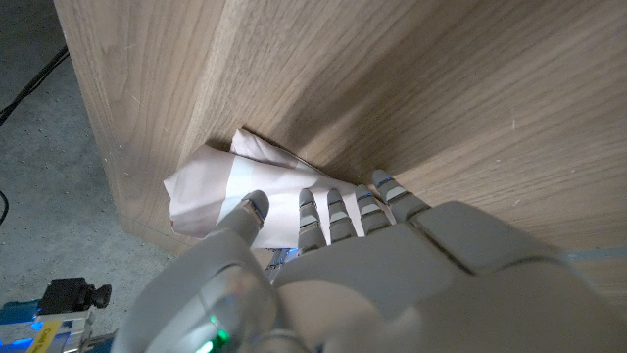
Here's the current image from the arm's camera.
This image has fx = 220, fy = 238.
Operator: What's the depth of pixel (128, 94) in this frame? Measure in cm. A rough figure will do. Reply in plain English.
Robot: The distance between the lens and pixel (128, 94) is 22 cm.
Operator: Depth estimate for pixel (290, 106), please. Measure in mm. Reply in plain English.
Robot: The estimated depth of pixel (290, 106) from the camera is 177 mm.
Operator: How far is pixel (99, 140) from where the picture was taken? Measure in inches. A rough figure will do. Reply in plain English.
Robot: The distance from the camera to pixel (99, 140) is 12 in.
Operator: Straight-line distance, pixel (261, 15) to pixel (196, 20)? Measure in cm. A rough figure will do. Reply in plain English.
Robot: Straight-line distance, pixel (261, 15) to pixel (196, 20): 5 cm.
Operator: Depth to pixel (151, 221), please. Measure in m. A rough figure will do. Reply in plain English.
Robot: Pixel (151, 221) is at a depth of 0.58 m.
